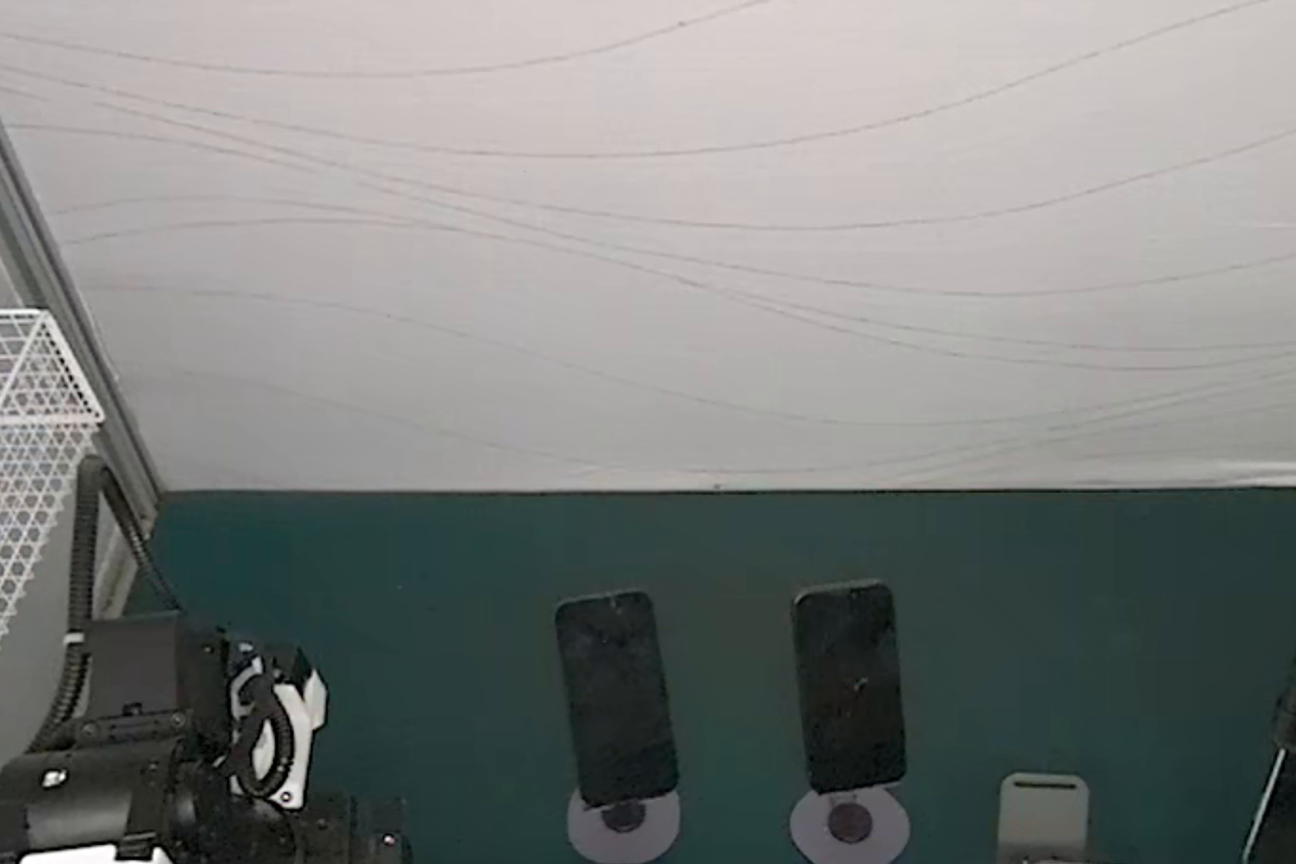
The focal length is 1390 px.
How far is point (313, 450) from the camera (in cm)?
123.4
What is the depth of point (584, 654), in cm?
94.8
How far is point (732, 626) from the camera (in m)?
0.954
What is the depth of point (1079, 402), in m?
1.226
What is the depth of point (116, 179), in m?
1.023
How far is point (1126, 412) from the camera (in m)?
1.214
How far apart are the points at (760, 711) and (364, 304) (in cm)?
47.3
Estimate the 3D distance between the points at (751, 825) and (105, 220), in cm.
67.1
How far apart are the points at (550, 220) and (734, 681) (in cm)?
39.3
